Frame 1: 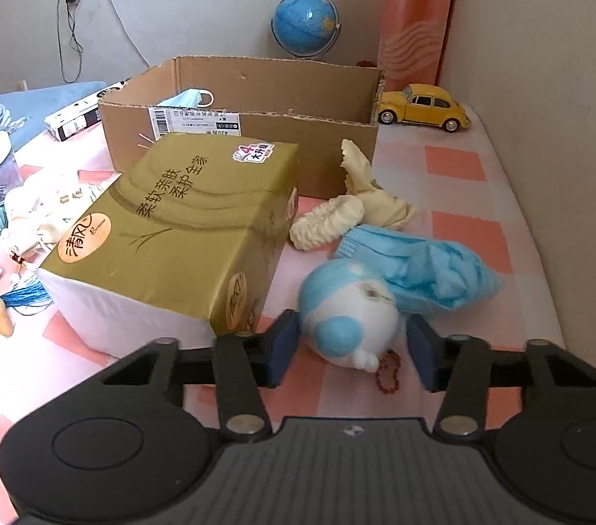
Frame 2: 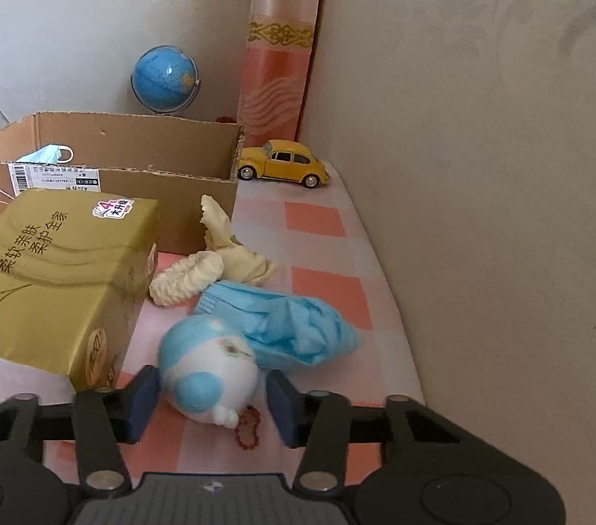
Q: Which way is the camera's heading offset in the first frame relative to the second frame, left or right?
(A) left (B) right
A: A
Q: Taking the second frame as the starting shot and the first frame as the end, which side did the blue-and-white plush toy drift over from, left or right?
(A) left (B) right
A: A
